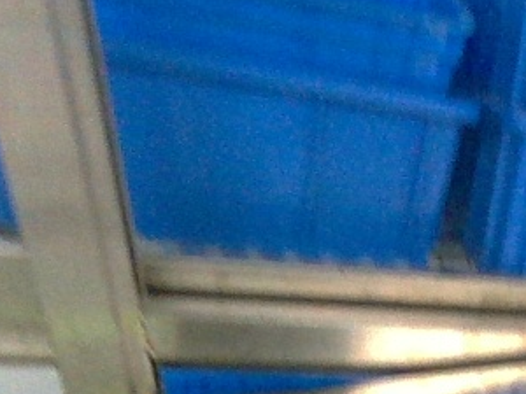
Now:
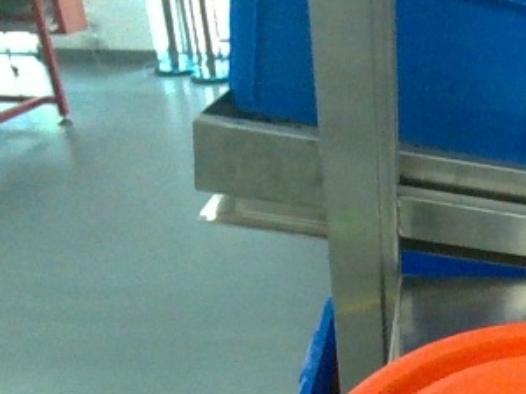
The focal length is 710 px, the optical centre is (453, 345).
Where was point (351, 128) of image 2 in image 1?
[67, 239]
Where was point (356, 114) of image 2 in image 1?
[71, 222]
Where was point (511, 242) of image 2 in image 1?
[291, 348]
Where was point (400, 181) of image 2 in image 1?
[148, 290]
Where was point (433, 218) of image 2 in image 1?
[196, 329]
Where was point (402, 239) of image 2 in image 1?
[157, 359]
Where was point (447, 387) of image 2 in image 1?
moved
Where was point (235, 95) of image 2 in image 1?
out of view
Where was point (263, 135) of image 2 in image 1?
out of view
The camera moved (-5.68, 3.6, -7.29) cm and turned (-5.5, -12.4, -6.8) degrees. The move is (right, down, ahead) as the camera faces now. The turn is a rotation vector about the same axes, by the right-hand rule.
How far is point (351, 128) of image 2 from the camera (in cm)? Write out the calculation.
Match in image 1: (67, 239)
Lens distortion: small
Without the rotation = (67, 239) rotated by (5.5, 12.4, 6.8) degrees = (259, 146)
Parallax in x = 259 - 351 = -92 px
Pixels from centre = 259 - 453 = -194 px
Depth = (focal length · move right - pixels from centre · move ahead) / parallax = (710 · (-5.68) - (-194) · (-7.29)) / (-92) = (-4032.8 - 1414.26) / (-92) = -5447.06 / (-92) = 59.2 cm
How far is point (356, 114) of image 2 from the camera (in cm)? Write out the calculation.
Match in image 1: (71, 222)
Lens distortion: small
Without the rotation = (71, 222) rotated by (5.5, 12.4, 6.8) degrees = (264, 130)
Parallax in x = 264 - 356 = -92 px
Pixels from centre = 264 - 453 = -189 px
Depth = (focal length · move right - pixels from centre · move ahead) / parallax = (710 · (-5.68) - (-189) · (-7.29)) / (-92) = (-4032.8 - 1377.81) / (-92) = -5410.61 / (-92) = 58.8 cm
